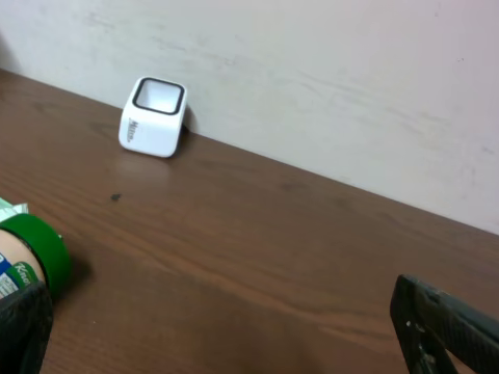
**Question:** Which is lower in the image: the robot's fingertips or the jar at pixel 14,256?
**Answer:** the robot's fingertips

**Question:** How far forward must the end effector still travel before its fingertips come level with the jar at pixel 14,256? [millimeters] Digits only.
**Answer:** 109

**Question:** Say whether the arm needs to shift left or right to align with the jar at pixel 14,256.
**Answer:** left

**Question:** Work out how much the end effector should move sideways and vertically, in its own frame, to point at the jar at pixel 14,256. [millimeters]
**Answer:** left 133, down 63

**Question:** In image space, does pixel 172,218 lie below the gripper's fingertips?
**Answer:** no

